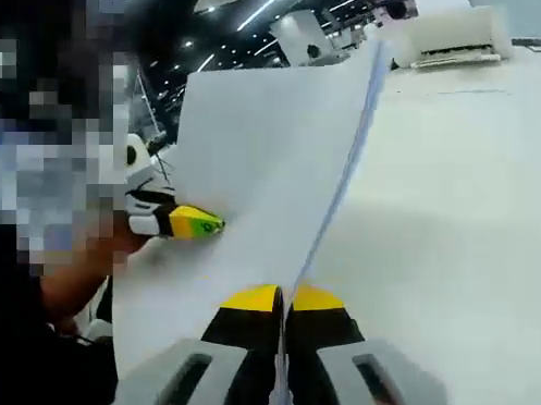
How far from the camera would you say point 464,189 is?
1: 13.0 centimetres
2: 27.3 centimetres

1

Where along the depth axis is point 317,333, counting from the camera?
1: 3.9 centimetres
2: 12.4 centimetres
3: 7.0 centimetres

3

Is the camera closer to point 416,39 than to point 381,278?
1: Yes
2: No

2

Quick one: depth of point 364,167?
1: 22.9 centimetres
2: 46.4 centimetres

1

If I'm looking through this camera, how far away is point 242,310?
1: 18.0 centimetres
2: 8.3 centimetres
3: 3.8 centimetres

2

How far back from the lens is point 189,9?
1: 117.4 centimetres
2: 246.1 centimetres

2

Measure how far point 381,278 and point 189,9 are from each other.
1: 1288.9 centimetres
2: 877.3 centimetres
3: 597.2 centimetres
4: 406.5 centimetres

4

